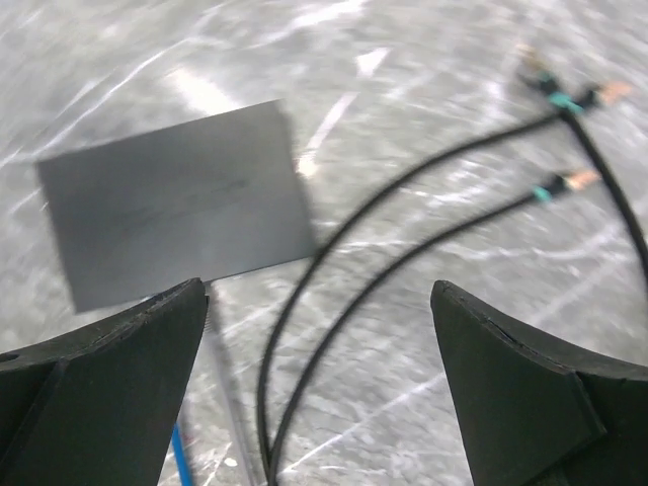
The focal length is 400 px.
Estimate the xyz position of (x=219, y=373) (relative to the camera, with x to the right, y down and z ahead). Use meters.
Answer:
(-0.079, 0.092, 0.277)

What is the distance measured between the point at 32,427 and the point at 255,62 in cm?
25.4

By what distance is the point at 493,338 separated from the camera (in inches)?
3.67

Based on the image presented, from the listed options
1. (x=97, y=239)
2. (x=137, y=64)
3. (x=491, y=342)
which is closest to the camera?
(x=491, y=342)

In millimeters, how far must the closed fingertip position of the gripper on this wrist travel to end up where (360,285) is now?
129

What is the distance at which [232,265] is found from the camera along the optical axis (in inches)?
9.80

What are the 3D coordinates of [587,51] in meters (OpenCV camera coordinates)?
(0.176, -0.130, 0.270)

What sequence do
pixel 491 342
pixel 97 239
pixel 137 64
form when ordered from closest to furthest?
pixel 491 342
pixel 97 239
pixel 137 64

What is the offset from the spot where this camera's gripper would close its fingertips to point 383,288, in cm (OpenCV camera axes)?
(4.1, 1.4, 12.6)

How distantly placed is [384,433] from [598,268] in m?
0.190

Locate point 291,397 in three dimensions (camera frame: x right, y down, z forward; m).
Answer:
(-0.028, 0.108, 0.273)

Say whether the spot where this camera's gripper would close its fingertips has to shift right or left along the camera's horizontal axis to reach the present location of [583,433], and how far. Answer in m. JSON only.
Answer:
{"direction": "right", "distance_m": 0.044}

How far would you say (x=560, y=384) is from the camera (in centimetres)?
6.6

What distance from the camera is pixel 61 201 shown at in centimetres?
24.7

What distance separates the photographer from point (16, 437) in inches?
2.47

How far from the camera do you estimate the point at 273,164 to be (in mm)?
246

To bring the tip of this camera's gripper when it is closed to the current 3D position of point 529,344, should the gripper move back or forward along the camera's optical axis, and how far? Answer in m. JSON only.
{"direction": "back", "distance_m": 0.064}

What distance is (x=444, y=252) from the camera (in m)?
0.275

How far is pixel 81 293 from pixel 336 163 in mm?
184

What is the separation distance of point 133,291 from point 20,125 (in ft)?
0.470

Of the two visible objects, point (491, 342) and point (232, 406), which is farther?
point (232, 406)

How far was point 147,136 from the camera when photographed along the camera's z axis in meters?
0.245

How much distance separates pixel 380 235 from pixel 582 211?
142mm

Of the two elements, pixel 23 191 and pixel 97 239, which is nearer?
pixel 97 239

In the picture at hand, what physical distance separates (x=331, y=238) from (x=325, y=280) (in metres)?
0.030

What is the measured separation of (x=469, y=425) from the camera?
0.362ft

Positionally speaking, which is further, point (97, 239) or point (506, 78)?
point (506, 78)
